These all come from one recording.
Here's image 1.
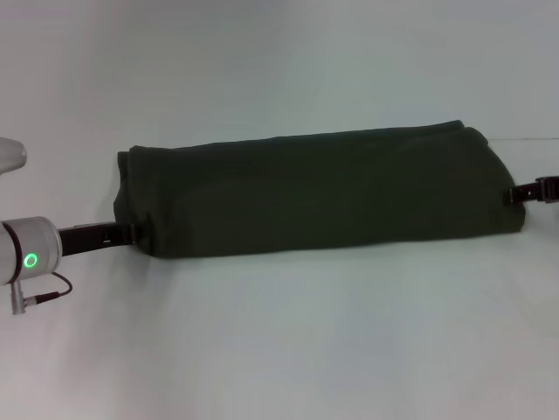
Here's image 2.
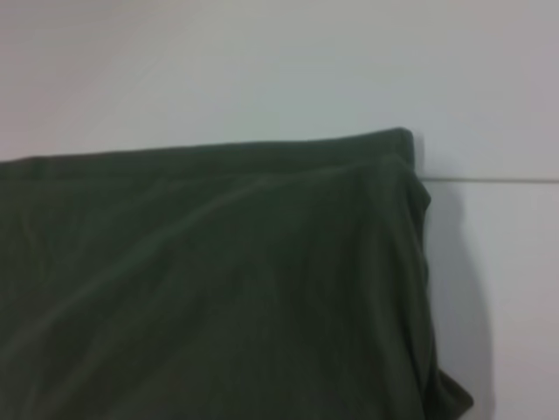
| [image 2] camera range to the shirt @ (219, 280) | 305mm |
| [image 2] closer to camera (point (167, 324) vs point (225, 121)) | point (167, 324) |
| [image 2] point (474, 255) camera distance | 289mm |
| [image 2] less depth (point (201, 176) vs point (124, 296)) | point (124, 296) |
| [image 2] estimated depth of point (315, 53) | 423mm |
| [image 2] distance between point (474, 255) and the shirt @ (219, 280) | 142mm |
